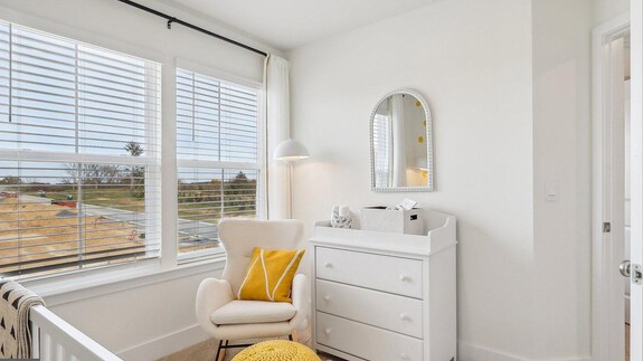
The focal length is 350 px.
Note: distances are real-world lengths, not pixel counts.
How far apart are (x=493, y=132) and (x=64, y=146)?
264cm

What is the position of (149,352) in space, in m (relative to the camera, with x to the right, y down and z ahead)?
(-1.15, 1.15, 2.36)

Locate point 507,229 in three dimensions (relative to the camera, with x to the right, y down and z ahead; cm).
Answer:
(117, 31, 214)

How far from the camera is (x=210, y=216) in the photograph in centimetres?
285

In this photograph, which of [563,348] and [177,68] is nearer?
[563,348]

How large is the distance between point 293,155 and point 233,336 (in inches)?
55.3

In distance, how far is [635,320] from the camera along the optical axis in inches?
41.0

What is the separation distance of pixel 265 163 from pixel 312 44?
47.0 inches

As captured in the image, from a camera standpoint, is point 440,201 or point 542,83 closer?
point 542,83

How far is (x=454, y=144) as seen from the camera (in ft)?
7.79

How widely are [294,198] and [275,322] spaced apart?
55.6 inches

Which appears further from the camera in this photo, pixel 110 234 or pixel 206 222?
pixel 206 222

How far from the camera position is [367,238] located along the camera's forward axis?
2.24m

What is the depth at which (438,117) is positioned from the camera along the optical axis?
2451 millimetres

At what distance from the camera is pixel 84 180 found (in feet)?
7.14

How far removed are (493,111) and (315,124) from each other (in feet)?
5.02

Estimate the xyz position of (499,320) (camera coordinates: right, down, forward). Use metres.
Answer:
(1.14, 0.89, 2.17)

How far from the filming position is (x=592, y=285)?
2042 millimetres

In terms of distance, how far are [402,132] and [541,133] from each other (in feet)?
3.04

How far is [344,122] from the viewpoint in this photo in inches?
117

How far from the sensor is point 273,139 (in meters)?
3.21
